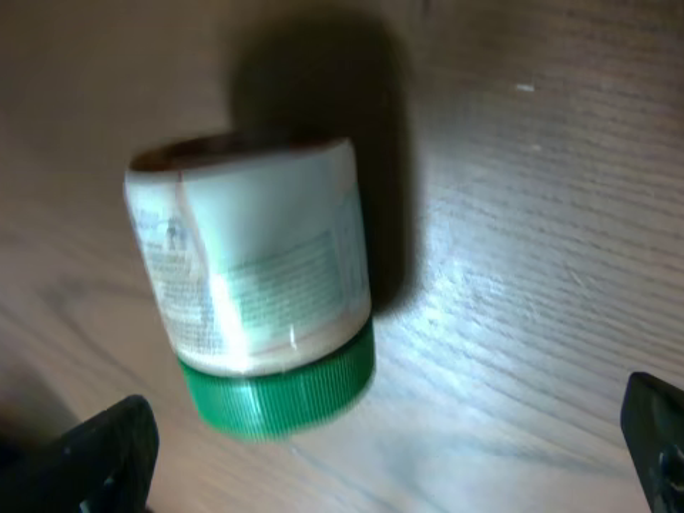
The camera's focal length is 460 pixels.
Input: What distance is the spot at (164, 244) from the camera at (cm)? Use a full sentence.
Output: The spot at (164, 244) has a depth from the camera of 11.9 centimeters.
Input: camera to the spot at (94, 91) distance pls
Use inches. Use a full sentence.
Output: From where the picture was taken, the spot at (94, 91) is about 7.7 inches away.
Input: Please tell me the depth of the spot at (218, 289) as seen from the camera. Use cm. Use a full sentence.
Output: The spot at (218, 289) appears at a camera distance of 11.8 centimeters.
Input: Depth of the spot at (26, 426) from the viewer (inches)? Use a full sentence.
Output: From where the picture was taken, the spot at (26, 426) is about 13.7 inches away.
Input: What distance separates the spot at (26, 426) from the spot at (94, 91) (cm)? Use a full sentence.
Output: A straight line from the spot at (26, 426) to the spot at (94, 91) would be 27.4 centimeters long.
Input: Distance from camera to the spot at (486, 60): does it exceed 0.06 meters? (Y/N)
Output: Y
